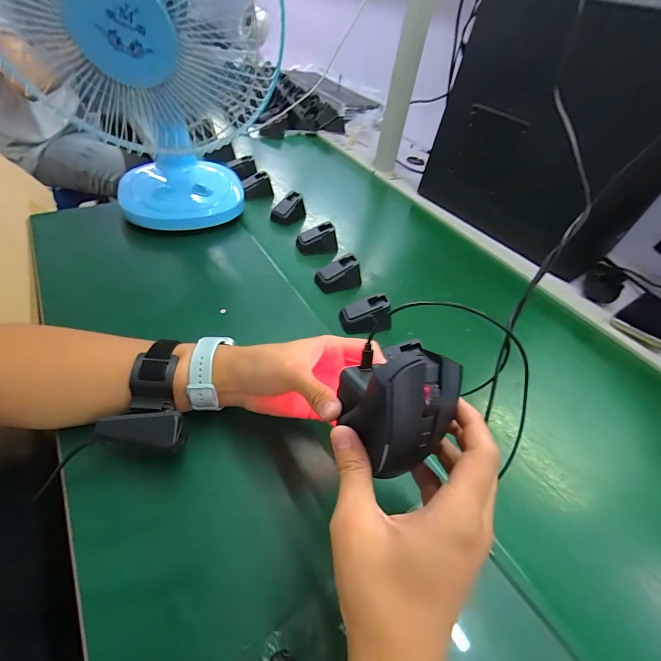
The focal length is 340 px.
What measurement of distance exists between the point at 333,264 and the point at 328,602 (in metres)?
0.397

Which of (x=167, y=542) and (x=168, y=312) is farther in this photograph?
(x=168, y=312)

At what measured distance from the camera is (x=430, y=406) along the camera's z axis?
20.3cm

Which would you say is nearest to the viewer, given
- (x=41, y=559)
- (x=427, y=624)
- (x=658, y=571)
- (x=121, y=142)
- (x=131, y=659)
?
(x=427, y=624)

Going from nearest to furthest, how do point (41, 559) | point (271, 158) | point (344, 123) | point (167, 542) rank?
point (167, 542)
point (41, 559)
point (271, 158)
point (344, 123)

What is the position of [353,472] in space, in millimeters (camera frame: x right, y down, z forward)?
(14, 88, 209)

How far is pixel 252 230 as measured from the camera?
61.1 cm

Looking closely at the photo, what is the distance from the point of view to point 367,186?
34.44 inches

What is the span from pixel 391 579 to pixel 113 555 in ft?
0.745

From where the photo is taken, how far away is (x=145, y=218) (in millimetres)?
521

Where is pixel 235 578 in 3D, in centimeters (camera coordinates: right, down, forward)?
(-7.4, 19.4, 26.3)

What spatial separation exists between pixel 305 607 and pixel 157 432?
178mm

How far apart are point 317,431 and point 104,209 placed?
521 millimetres

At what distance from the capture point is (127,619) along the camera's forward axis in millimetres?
236

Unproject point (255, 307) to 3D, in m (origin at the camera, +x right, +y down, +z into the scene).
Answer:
(-0.117, -0.036, 0.523)

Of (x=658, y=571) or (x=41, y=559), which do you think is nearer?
(x=41, y=559)

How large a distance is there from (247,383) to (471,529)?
0.658 feet

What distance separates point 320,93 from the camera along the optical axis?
109.4 cm

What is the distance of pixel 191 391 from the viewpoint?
305 millimetres

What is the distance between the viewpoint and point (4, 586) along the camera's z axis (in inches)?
14.15

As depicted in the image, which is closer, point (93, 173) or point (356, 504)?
point (356, 504)

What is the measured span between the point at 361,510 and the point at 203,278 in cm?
43.7

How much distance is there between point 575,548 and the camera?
67.5 centimetres
